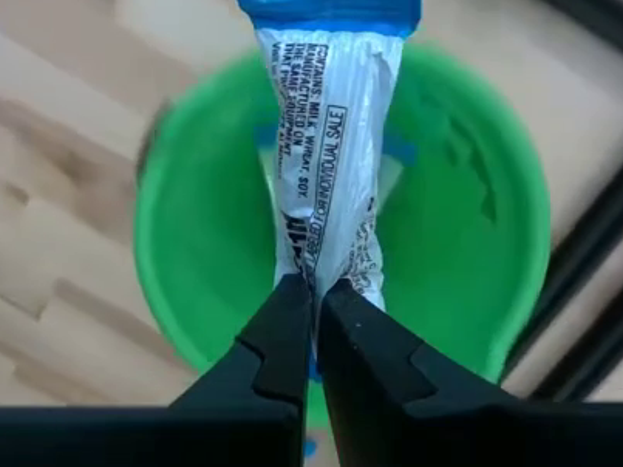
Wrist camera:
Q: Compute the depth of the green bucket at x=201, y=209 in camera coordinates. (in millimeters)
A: 252
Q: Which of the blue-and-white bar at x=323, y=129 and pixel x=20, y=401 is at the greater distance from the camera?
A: pixel x=20, y=401
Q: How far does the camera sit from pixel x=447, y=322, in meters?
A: 0.243
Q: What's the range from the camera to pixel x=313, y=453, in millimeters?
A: 391
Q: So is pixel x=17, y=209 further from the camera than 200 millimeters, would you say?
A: Yes.
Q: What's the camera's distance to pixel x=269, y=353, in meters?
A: 0.071
